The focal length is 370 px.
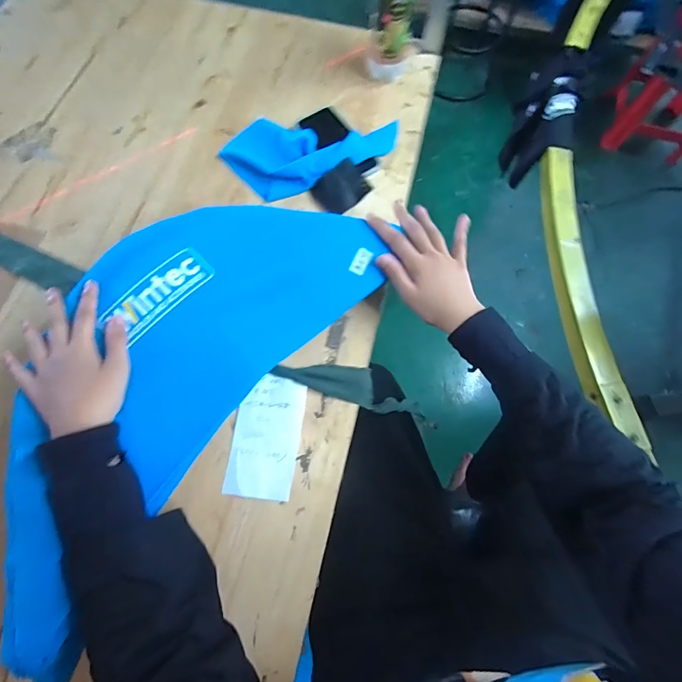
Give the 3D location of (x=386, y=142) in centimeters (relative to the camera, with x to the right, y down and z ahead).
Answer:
(7.1, -30.9, 57.6)

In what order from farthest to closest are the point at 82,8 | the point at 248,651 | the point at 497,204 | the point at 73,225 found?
the point at 497,204
the point at 82,8
the point at 73,225
the point at 248,651

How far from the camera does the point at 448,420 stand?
121.2 centimetres

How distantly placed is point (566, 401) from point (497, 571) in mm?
268

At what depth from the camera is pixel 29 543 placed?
335 mm

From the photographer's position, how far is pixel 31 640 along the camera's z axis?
314 mm

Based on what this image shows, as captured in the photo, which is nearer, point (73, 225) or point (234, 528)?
point (234, 528)

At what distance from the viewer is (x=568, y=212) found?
2.263 ft

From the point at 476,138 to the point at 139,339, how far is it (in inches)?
63.78

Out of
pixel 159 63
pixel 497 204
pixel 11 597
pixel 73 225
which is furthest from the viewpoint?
pixel 497 204

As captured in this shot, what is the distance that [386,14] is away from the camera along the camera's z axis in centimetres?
53.4

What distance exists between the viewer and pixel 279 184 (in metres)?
0.54

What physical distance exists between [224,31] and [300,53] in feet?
0.47

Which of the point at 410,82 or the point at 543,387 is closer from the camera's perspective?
the point at 543,387

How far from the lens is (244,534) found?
40.6 cm

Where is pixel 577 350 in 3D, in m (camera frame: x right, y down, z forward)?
(0.397, 0.017, 0.620)

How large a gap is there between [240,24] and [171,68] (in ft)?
0.54

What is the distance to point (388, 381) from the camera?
0.69 metres

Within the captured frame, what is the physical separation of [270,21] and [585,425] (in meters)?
0.81

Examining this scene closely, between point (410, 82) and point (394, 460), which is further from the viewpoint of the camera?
point (410, 82)

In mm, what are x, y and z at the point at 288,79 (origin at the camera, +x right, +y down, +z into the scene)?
(-89, -447, 631)

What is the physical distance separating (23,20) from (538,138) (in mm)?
1035

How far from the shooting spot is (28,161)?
1.828ft
